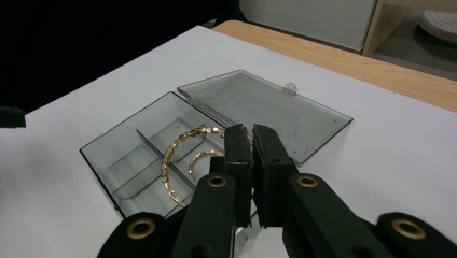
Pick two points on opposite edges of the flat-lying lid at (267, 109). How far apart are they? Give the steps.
Physical size ~ 18.3 cm
Edge pixels: (208, 78), (326, 141)
Size in the image = sqrt((326 - 208)**2 + (141 - 78)**2) = 134 px
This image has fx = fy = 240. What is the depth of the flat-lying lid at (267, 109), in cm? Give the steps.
Distance from the camera = focal length * physical size / size in the image = 240 * 18.3 / 134 = 32.8 cm
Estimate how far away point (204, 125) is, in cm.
27.1
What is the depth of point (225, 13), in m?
1.301
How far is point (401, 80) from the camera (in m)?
0.346
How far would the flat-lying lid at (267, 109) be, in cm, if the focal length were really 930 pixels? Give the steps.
Distance from the camera = focal length * physical size / size in the image = 930 * 18.3 / 134 = 127.0 cm
